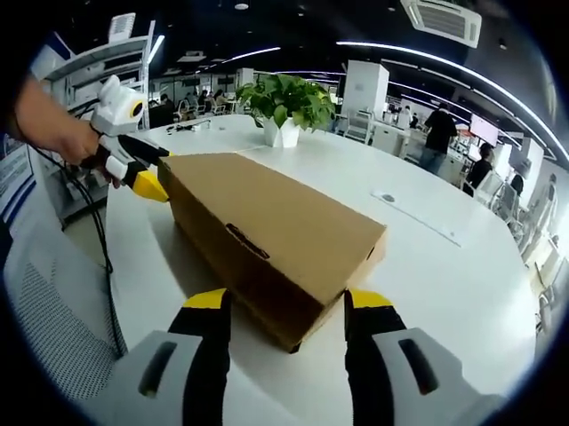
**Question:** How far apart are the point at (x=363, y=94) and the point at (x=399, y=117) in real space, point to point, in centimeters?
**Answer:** roughly 123.0 cm

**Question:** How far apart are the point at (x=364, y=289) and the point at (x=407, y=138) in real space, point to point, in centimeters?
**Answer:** roughly 318.8 cm

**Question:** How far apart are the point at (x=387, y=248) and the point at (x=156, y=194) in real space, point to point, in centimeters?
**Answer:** roughly 36.0 cm

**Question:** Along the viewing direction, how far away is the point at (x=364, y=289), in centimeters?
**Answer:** roughly 22.3 cm

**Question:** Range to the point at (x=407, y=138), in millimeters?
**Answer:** roughly 2434 mm

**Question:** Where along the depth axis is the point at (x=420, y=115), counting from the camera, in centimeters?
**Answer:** roughly 416.5 cm

